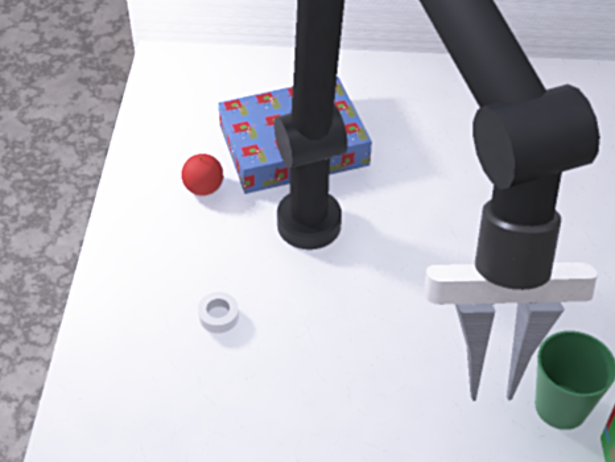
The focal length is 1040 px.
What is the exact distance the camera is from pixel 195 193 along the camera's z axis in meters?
1.509

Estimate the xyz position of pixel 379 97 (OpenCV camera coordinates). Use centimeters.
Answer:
(11.6, -21.6, 167.5)

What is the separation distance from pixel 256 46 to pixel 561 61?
1.660 feet

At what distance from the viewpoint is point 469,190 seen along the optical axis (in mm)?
1546

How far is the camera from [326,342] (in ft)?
4.497

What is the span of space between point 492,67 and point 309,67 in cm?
38.8

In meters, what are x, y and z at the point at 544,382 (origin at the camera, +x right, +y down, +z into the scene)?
(0.273, 0.174, 1.234)

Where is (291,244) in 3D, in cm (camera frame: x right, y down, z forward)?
(-2.4, 1.9, 146.9)

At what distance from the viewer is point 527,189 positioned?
868 mm

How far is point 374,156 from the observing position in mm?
1590

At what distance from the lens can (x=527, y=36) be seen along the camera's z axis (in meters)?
1.707

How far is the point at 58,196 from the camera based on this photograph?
8.919 ft

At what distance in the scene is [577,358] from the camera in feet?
4.238

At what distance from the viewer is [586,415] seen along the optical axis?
49.95 inches
